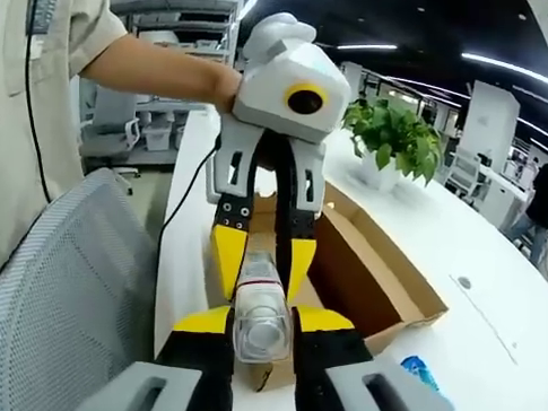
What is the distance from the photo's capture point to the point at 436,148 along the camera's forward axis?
61.6 cm

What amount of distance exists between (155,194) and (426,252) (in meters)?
2.083

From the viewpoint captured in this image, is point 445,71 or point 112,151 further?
point 445,71

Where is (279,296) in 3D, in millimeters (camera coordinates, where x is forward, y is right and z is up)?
(120, 3, -48)

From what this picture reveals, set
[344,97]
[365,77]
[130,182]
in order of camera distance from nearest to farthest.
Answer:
1. [344,97]
2. [130,182]
3. [365,77]

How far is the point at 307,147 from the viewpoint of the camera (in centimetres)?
18.8

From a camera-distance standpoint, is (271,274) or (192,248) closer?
(271,274)

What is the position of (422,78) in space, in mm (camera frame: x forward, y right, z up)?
(4623, 3866, 3250)

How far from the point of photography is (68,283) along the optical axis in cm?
16.4

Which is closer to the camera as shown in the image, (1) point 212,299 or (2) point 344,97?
(2) point 344,97

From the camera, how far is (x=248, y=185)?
0.161 m

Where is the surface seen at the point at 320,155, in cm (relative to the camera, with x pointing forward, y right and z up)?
(19.1, 3.8, 4.1)

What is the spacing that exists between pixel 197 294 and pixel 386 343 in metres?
0.254

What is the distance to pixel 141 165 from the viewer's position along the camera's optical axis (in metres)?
2.402

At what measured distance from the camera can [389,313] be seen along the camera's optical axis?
0.228m

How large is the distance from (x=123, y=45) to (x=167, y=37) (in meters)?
3.868

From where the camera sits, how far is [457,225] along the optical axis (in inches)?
24.95

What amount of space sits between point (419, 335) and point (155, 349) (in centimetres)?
37.4

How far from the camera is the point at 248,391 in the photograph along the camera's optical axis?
0.198 meters

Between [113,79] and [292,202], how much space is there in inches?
11.17

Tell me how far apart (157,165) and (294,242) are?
2.715 metres

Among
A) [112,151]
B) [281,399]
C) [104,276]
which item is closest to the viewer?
[281,399]

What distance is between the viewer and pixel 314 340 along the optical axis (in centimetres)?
7.5
